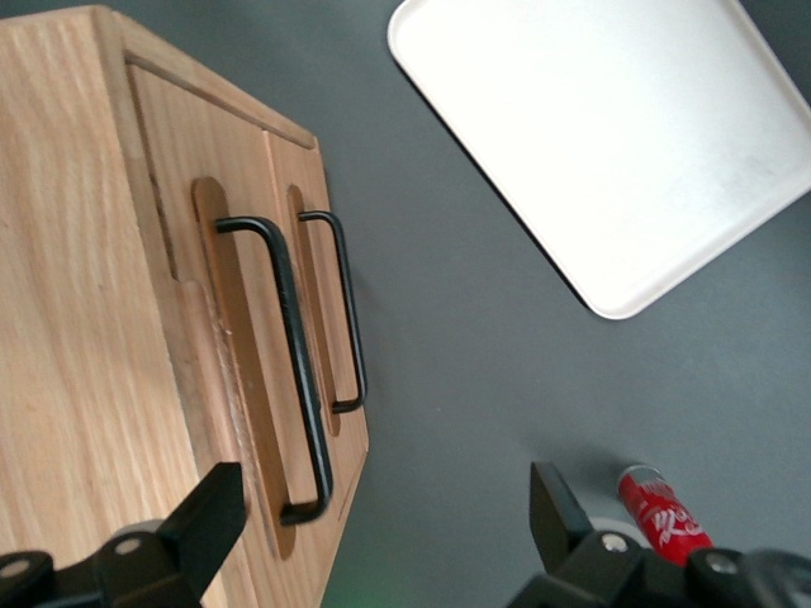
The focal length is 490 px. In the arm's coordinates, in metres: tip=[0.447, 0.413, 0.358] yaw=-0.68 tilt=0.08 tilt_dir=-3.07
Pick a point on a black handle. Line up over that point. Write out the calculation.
Black handle: pixel (294, 513)
Going straight down, the gripper lands at: (425, 289)
Gap right in the image ~ -0.062 m
Gap up in the image ~ -0.078 m
Image right, in the arm's axes = (cos(yaw), sin(yaw)) = (cos(-0.68), sin(-0.68)) = (0.778, -0.629)
Image up, in the arm's axes = (-sin(yaw), cos(yaw)) = (0.629, 0.778)
Move = gap right * image right + gap up * image up = -0.062 * (0.778, -0.629) + (-0.078) * (0.629, 0.778) = (-0.097, -0.022) m
Target = tip + move = (0.447, 0.413) + (-0.097, -0.022) = (0.350, 0.391) m
Distance to move = sqrt((-0.097)**2 + (-0.022)**2) = 0.099 m
Lined up before moving (within 0.02 m)? 0.099 >= 0.02, so no
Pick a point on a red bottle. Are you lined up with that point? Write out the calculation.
Red bottle: pixel (674, 535)
Going straight down, the gripper lands at: (425, 289)
Gap right in the image ~ 0.227 m
Gap up in the image ~ -0.210 m
Image right, in the arm's axes = (cos(yaw), sin(yaw)) = (cos(-0.68), sin(-0.68)) = (0.778, -0.629)
Image up, in the arm's axes = (-sin(yaw), cos(yaw)) = (0.629, 0.778)
Move = gap right * image right + gap up * image up = 0.227 * (0.778, -0.629) + (-0.210) * (0.629, 0.778) = (0.045, -0.306) m
Target = tip + move = (0.447, 0.413) + (0.045, -0.306) = (0.492, 0.107) m
Distance to move = sqrt(0.045**2 + (-0.306)**2) = 0.309 m
Lined up (within 0.02 m)? 0.309 >= 0.02, so no
